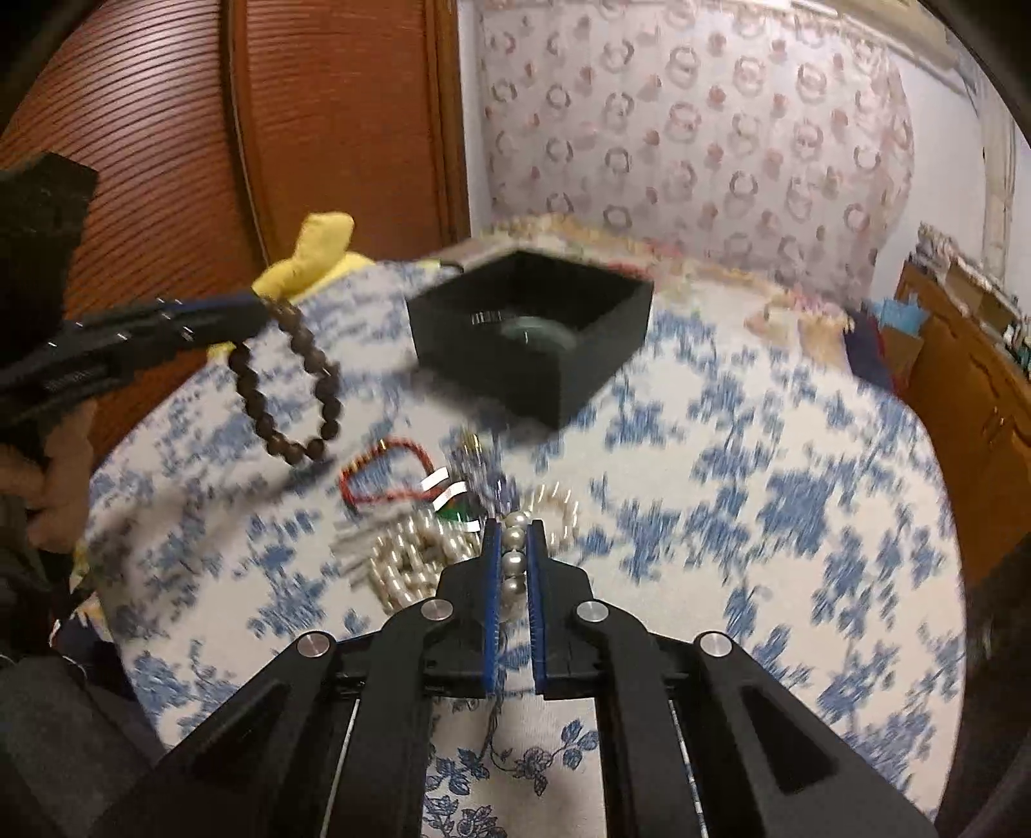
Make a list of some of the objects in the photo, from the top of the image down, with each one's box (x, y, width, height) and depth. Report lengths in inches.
- yellow plush toy: [252, 212, 120, 90], 24.0 in
- black box: [408, 251, 245, 178], 9.2 in
- silver jewelry: [449, 429, 71, 88], 8.0 in

